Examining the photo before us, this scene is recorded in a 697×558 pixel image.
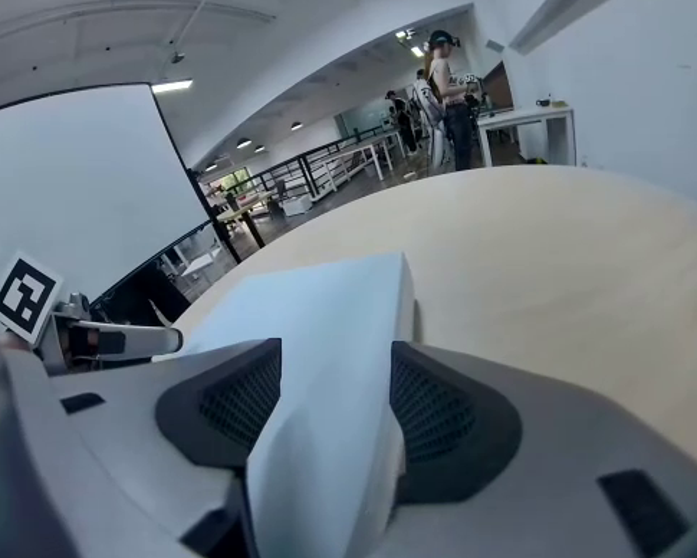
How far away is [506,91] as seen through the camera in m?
2.21

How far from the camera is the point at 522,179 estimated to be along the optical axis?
0.38m

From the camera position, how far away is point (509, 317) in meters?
0.18

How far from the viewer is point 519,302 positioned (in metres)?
0.19

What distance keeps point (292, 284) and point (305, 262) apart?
19.6cm

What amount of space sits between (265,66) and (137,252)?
3.90 meters

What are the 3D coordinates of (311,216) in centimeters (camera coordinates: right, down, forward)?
(-59.3, -98.4, 328.3)

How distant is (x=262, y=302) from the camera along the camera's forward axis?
0.761 ft

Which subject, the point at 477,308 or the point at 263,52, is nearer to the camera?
the point at 477,308

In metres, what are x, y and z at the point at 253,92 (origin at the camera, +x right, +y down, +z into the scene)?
(-1.727, -3.349, 2.834)

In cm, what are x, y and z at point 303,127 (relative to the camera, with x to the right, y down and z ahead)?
(-99.7, -342.9, 410.1)

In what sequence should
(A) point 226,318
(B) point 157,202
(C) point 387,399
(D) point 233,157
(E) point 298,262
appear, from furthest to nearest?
(D) point 233,157
(B) point 157,202
(E) point 298,262
(A) point 226,318
(C) point 387,399

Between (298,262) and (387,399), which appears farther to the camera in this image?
(298,262)

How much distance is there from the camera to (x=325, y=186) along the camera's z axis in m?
4.25

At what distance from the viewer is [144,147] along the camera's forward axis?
0.65 metres

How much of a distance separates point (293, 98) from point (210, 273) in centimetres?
409.4

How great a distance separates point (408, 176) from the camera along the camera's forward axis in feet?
10.59

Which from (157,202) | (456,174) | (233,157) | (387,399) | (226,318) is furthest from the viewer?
(233,157)

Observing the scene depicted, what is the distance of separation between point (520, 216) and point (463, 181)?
23.5cm

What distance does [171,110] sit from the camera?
3.00 metres

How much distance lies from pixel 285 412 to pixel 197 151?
21.585 ft

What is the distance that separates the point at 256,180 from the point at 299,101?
205.7cm

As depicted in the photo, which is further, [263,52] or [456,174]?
[263,52]
